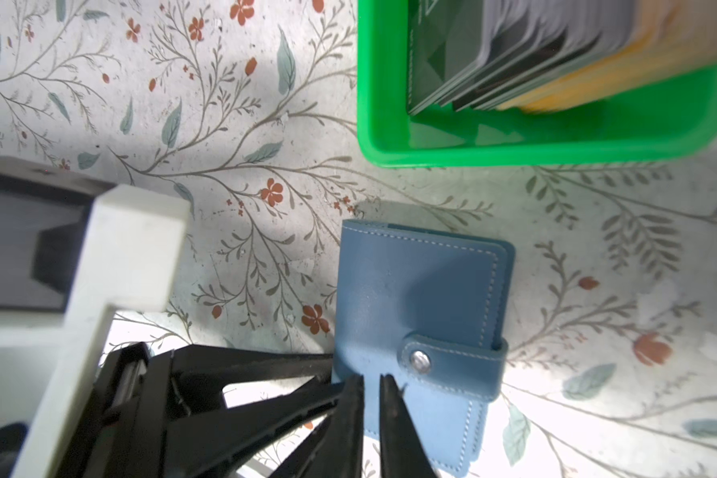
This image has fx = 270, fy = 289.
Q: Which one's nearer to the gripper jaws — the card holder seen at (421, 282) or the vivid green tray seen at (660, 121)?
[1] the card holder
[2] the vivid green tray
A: 1
